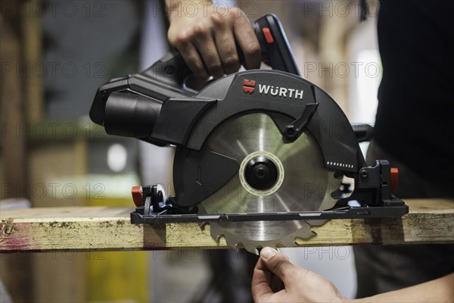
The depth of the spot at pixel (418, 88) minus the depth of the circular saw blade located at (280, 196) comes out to 178 mm.
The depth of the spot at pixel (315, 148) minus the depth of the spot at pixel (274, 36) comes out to -105 mm.
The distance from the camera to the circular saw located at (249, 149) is 681 mm.
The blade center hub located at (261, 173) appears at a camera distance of 667 mm.
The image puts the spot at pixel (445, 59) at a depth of 795 mm.
